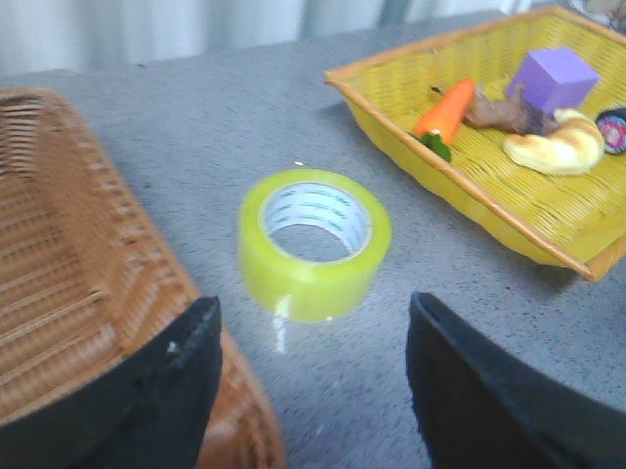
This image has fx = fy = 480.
If the camera were centred on the tape and should pan to centre the purple block @ 558,78, which pan direction would be an error, right or left?
A: right
B: left
-> B: left
If the purple block @ 558,78 were nudged slightly leftward in the image, would it get farther sideways from the tape?
A: no
B: yes
-> A: no
For which would a laser rangefinder at the camera measure a shorter light flight time: the tape or the purple block @ 558,78?
A: the tape
B: the purple block
-> A: the tape
A caption banner slides in from one edge of the photo. From which edge, top or bottom, must it come to cover the purple block @ 558,78 before the tape?
A: top
B: bottom
-> A: top
Is the pixel column number of the yellow basket @ 559,220 lower than that of the image's centre column?
A: yes
B: no
-> B: no
